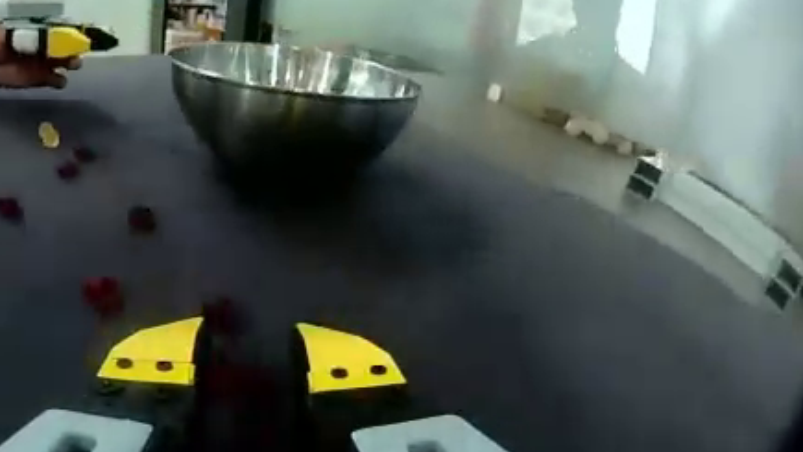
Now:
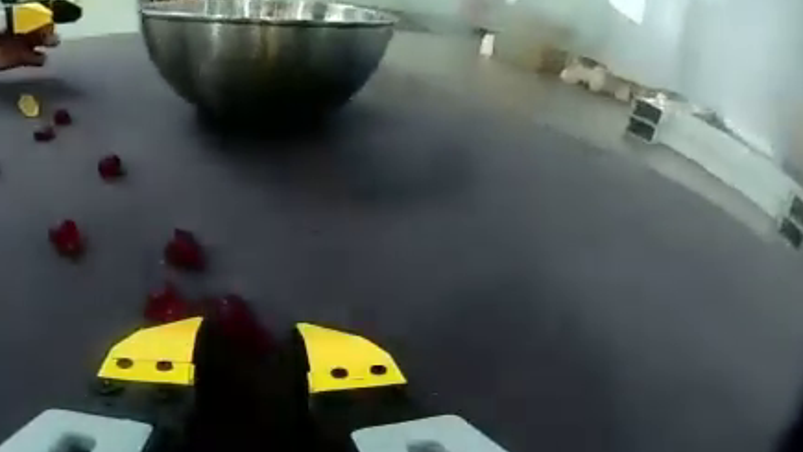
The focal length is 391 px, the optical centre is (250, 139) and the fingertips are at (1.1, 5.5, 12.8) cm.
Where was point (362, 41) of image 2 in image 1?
[387, 114]
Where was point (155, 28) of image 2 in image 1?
[188, 83]
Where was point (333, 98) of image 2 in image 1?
[352, 160]
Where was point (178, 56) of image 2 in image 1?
[208, 112]
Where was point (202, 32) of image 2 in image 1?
[234, 94]
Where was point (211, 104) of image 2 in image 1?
[236, 158]
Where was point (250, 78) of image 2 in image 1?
[276, 140]
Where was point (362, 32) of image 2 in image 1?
[388, 106]
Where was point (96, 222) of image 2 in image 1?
[124, 274]
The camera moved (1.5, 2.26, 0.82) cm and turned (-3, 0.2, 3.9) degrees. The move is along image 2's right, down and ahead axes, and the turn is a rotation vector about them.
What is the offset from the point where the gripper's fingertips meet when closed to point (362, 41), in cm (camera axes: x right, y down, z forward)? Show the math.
Match in image 1: (387, 114)
Lens distortion: too large to triangulate
Depth by eye ~ 22.9 cm
Right of the camera ~ 6.9 cm
Down from the camera ~ -6.1 cm
Offset = (right, down, depth) - fingertips = (6.9, -6.1, 22.9) - (1.1, 5.5, 12.8) = (5.8, -11.6, 10.1) cm
Between the fingers? no
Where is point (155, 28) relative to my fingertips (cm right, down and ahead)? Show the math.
Match in image 1: (188, 83)
Lens distortion: too large to triangulate
Depth by eye ~ 23.7 cm
Right of the camera ~ -6.0 cm
Down from the camera ~ -7.1 cm
Offset = (right, down, depth) - fingertips = (-6.0, -7.1, 23.7) - (1.1, 5.5, 12.8) = (-7.1, -12.6, 10.9) cm
Between the fingers? no
